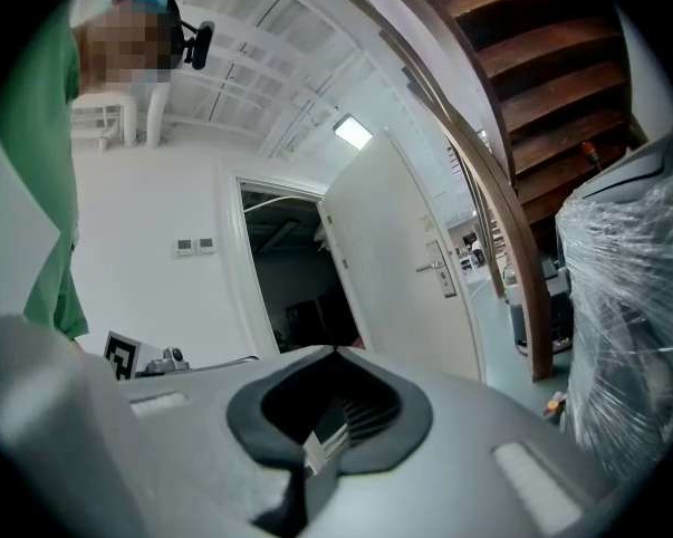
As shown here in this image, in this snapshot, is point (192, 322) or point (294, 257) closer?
point (192, 322)

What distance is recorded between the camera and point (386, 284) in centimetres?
114.9

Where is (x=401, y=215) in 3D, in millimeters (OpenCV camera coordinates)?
(398, -324, 964)

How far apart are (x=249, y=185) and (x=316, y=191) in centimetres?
63.8

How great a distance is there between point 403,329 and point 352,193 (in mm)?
1084

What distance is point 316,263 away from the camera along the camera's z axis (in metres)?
3.81

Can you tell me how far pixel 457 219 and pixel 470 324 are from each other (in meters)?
6.29

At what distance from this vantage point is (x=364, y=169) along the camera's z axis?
109.3 cm

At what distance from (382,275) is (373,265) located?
0.334 ft

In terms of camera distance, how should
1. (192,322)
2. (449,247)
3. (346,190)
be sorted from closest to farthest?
(192,322) → (449,247) → (346,190)

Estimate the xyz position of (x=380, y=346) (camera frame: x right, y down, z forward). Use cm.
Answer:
(36.0, 64.4, 130.3)

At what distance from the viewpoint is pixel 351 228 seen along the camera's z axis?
1323 mm

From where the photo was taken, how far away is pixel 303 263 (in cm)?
359.0

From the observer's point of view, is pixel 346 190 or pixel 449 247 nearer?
pixel 449 247

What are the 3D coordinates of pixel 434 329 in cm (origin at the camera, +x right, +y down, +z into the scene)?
(59.9, 37.5, 91.5)

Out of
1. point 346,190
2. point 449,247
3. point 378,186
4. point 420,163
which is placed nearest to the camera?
point 449,247

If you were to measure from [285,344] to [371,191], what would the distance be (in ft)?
9.25

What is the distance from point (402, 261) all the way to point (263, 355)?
3.123 ft

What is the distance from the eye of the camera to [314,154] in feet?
5.31

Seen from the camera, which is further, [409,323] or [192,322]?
[409,323]

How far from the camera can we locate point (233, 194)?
90.8 cm

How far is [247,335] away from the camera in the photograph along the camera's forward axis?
732mm

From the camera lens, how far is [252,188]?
110.3cm
